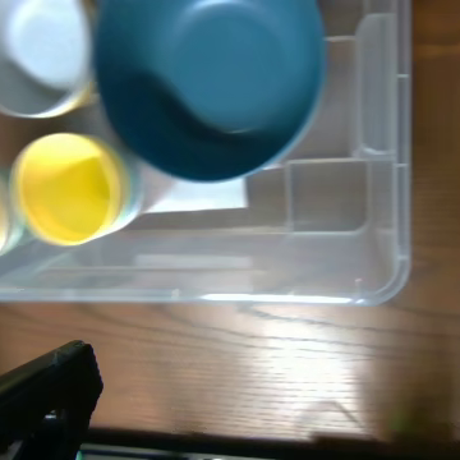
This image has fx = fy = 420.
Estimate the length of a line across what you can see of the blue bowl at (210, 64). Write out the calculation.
Physical size ≈ 16.1 cm
Edge pixels: (99, 90), (321, 90)
Apparent size = 321 − 99 = 222 px
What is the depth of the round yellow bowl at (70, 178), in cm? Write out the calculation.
Physical size ≈ 8.0 cm
Edge pixels: (20, 208), (123, 165)
Apparent size = √((123 − 20)² + (208 − 165)²) = 112 px
Depth = focal length × physical size / apparent size = 420 × 8.0 / 112 = 30.0 cm
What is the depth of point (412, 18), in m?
0.350
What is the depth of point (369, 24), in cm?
35.5
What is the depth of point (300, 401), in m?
0.436
